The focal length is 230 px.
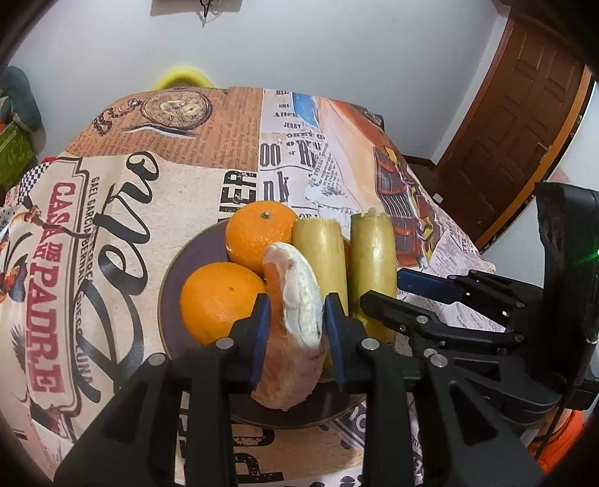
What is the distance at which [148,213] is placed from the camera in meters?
0.20

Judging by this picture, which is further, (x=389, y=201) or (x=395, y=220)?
(x=389, y=201)

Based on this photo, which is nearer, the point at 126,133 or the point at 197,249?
the point at 197,249

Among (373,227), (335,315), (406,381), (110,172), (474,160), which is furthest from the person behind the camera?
(474,160)

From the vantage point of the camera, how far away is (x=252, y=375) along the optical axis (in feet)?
0.22

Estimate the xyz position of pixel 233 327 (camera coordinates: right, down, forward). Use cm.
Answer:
(-2.8, 3.6, 9.0)

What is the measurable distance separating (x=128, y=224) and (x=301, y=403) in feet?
0.72

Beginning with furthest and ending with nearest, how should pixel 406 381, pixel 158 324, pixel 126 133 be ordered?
pixel 126 133
pixel 158 324
pixel 406 381

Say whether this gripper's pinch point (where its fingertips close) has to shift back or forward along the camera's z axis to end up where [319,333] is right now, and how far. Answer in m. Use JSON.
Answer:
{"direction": "back", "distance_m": 0.025}

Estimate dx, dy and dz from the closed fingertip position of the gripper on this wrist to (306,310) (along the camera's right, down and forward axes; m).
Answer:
(0.003, -0.001, -0.022)

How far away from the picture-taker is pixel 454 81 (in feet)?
3.87

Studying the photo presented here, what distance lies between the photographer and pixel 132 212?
19.0cm

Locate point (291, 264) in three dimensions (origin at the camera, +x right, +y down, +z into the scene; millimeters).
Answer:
(-5, 12, 123)

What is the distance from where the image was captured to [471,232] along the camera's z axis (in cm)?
146.7

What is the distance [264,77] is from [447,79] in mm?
1389

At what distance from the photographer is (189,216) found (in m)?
0.22

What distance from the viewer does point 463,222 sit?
1.52 metres

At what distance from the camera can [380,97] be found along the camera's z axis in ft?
4.02

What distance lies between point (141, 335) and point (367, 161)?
37.5cm

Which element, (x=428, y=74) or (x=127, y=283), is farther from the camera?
(x=428, y=74)

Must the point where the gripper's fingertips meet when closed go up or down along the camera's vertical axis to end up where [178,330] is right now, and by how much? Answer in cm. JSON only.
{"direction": "down", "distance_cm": 2.8}

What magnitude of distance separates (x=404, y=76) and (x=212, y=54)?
1.17 metres

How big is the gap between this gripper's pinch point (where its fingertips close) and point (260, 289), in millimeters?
30

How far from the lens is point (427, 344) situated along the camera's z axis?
92 millimetres

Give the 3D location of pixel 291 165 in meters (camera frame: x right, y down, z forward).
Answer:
(-0.013, -0.104, 0.306)

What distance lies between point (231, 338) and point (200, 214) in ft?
0.60

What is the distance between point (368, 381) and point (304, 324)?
47 millimetres
